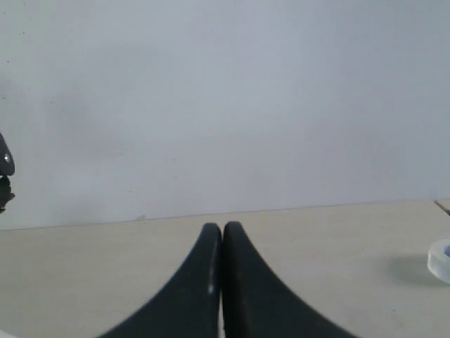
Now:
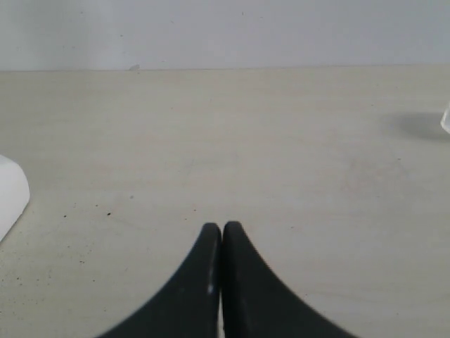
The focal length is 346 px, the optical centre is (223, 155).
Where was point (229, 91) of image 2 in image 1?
hidden
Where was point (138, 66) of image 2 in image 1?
[144, 215]
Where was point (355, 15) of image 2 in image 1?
[333, 164]
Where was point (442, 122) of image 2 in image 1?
[428, 265]
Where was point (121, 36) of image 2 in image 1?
[130, 191]
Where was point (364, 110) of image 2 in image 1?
[356, 253]
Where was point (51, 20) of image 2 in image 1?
[69, 182]
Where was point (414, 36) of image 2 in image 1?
[389, 178]
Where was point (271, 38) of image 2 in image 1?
[263, 185]
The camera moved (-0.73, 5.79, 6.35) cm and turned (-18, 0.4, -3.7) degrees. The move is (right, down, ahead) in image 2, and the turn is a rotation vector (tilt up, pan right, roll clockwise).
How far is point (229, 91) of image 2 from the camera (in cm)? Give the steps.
Same point in image 1: hidden, so can't triangulate
Estimated depth ~ 60.8 cm
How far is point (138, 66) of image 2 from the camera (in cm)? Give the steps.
Same point in image 1: (144, 215)
Lens distortion: small
Without the rotation = (144, 215) rotated by (18, -0.4, 3.7) degrees = (141, 100)
Parallax in y = 100 - 66 = 34 px
Pixels from centre = 100 - 155 = -55 px
Depth = (focal length * move down - pixels from centre * move ahead) / parallax = (346 * 5.79 - (-55) * 6.35) / 34 = (2003.34 - (-349.25)) / 34 = 2352.59 / 34 = 69.2 cm
